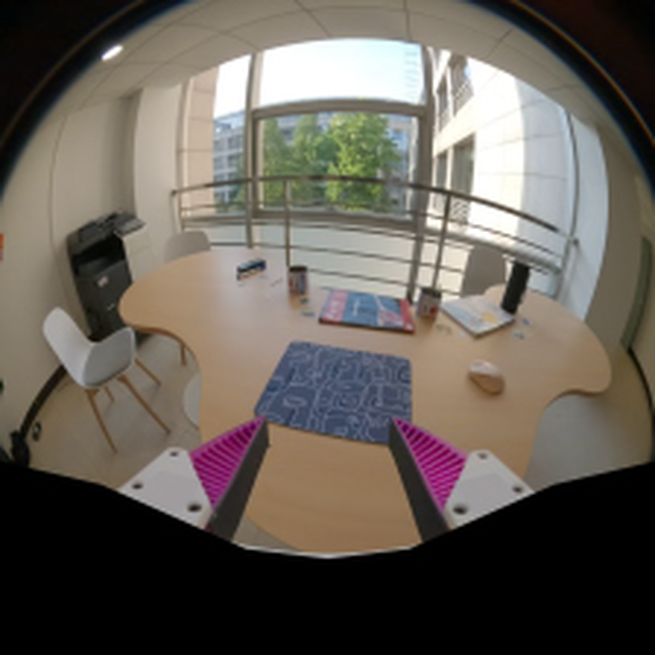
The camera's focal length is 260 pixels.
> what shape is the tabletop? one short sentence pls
It has a wavy, curved outline with rounded ends.
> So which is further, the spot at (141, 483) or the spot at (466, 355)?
The spot at (466, 355)
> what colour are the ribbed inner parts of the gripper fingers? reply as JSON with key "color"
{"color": "magenta"}
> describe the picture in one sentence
A wide-angle view from a gripper over a desk holding a mat, a mouse, cups and books, with chairs around it and a large window behind a railing.
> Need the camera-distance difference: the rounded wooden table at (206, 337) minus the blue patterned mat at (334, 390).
0.142 metres
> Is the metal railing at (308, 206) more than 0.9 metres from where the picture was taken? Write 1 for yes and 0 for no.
1
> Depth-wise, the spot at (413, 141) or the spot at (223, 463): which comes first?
The spot at (223, 463)
